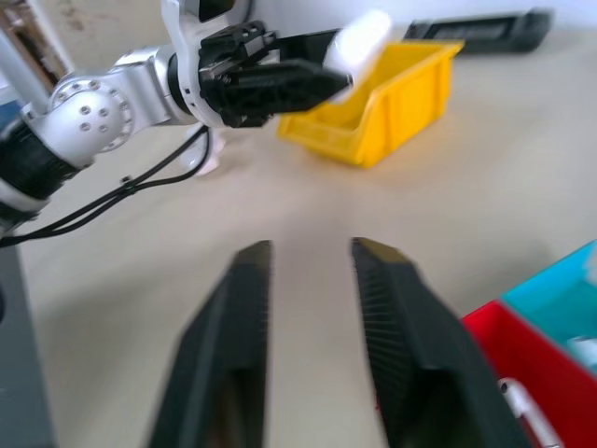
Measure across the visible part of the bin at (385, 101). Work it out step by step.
Physical size ~ 19.0 cm
Endpoints: (312, 151), (455, 54)
Apparent size = sqrt((455 - 312)**2 + (151 - 54)**2) = 173 px
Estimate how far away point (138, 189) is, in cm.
43.2
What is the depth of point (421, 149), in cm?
39.7
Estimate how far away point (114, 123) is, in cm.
26.9
